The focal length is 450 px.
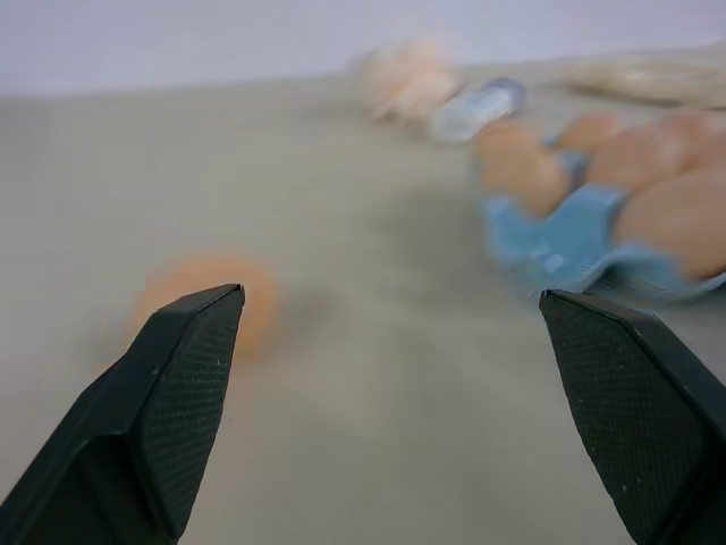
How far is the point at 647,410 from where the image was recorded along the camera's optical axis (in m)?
0.07

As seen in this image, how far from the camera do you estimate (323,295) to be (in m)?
0.19

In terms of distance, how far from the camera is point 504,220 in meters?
0.19

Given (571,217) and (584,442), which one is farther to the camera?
(571,217)

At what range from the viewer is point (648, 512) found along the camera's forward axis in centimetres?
6.5

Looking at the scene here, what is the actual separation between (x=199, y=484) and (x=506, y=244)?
0.15 meters

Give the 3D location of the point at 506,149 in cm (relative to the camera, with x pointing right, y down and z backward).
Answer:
(6.8, -5.9, -21.1)

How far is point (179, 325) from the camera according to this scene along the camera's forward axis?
0.237ft

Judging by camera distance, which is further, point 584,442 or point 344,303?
point 344,303

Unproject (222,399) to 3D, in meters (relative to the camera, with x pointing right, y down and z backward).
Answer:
(-0.028, 0.025, -0.088)

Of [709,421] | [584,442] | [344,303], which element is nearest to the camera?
[709,421]

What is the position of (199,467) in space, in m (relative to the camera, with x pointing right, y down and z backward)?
(-0.028, 0.032, -0.074)

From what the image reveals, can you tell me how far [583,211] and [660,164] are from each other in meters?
0.04

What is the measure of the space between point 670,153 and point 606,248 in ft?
0.17

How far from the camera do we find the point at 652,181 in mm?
191

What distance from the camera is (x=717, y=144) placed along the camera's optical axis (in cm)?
18.2

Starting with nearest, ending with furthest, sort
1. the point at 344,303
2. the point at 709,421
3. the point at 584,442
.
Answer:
the point at 709,421 → the point at 584,442 → the point at 344,303

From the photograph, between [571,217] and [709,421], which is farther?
[571,217]

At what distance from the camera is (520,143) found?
21.1 cm

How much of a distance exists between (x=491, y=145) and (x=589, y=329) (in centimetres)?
15.2

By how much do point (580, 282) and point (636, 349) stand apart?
0.363 feet

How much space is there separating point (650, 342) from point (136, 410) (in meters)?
0.08

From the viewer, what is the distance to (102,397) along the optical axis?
0.06m
